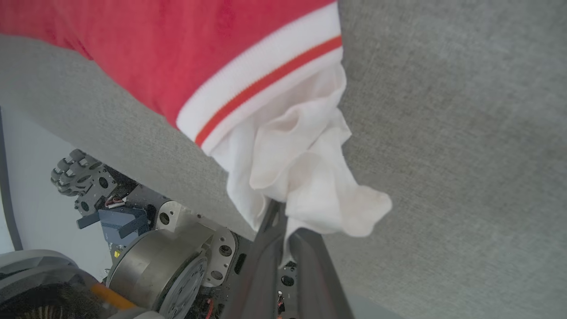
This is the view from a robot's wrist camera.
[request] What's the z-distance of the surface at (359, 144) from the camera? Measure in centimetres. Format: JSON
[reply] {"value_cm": 10.5}
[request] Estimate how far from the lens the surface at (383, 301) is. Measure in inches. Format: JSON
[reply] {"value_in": 5.5}
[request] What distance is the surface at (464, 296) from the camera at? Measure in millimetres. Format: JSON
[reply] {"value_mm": 120}
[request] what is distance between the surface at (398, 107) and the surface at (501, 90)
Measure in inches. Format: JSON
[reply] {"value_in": 1.5}
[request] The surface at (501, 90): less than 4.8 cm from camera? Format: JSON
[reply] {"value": false}
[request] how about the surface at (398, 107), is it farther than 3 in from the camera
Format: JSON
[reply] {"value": true}
